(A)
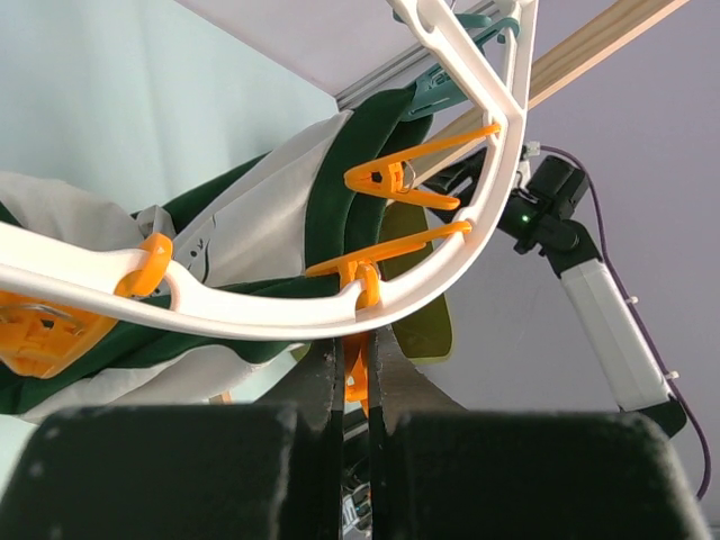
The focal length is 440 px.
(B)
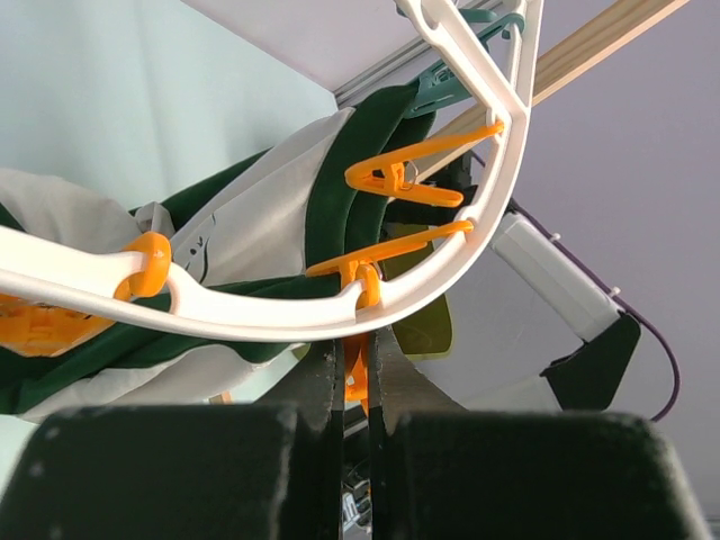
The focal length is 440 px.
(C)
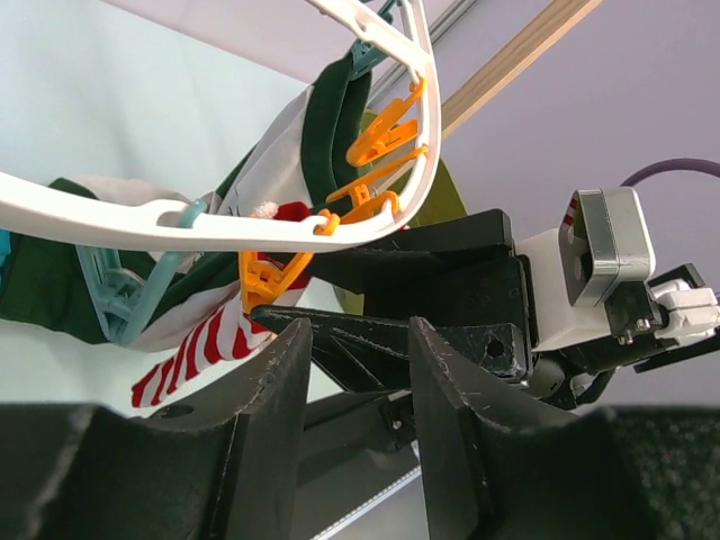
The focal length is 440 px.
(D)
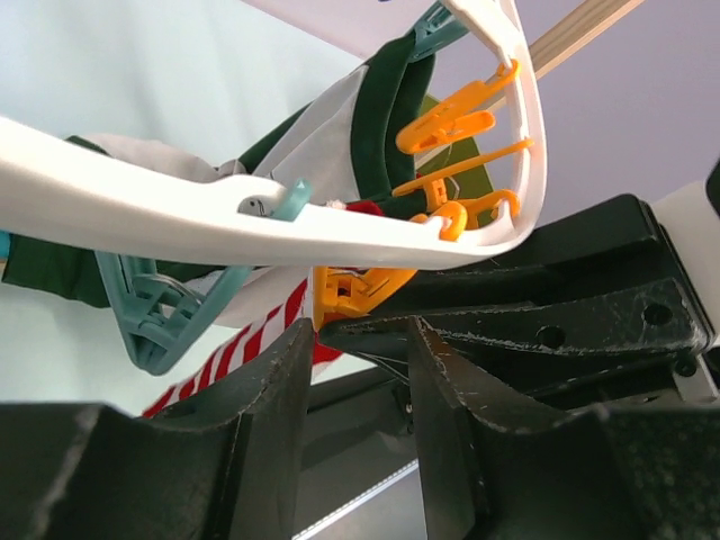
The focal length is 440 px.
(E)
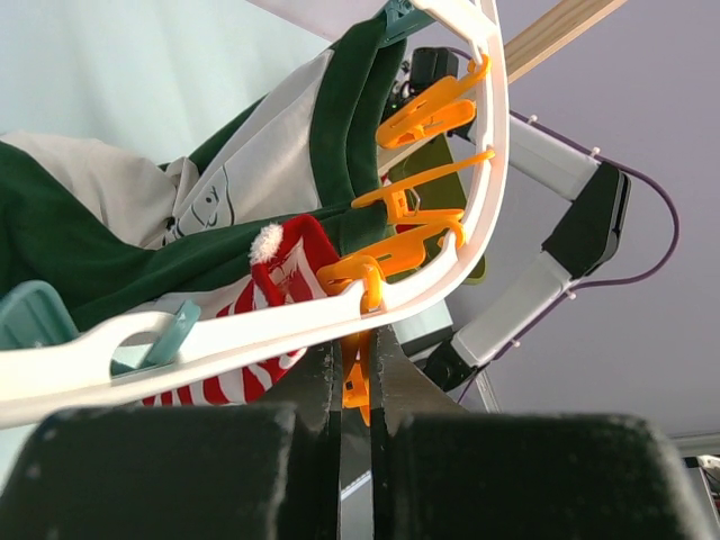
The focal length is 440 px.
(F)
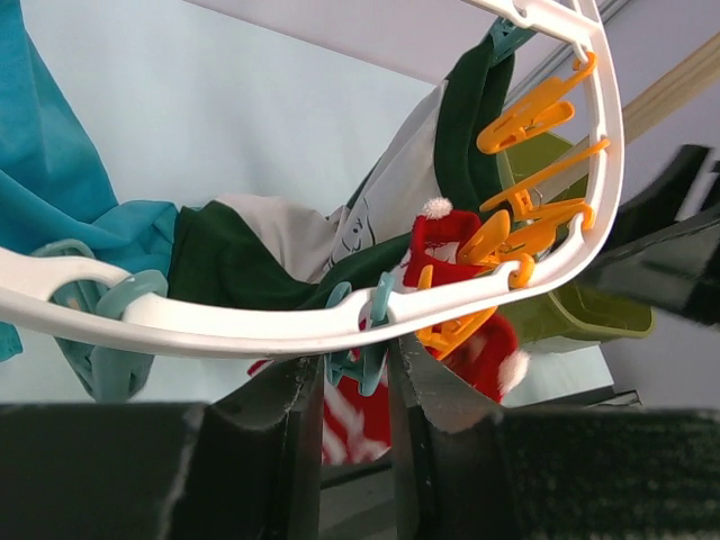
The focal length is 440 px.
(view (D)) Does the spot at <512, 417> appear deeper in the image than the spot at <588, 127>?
No
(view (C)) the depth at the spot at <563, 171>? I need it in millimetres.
I'd say 904 mm.
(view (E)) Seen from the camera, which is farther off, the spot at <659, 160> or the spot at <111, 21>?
The spot at <659, 160> is the more distant one.
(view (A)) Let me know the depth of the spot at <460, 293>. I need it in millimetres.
About 932 mm.
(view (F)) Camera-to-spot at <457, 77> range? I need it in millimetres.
229 mm, roughly.
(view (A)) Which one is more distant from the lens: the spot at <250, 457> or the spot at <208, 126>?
Looks like the spot at <208, 126>.
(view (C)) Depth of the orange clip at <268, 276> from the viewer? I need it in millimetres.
Looks like 227 mm.
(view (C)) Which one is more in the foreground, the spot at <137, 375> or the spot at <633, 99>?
The spot at <137, 375>.
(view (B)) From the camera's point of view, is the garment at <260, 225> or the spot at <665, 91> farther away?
The spot at <665, 91>, I'd say.
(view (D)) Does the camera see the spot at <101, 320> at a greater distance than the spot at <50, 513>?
Yes
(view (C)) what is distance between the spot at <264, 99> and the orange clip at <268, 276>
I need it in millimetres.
roughly 812 mm
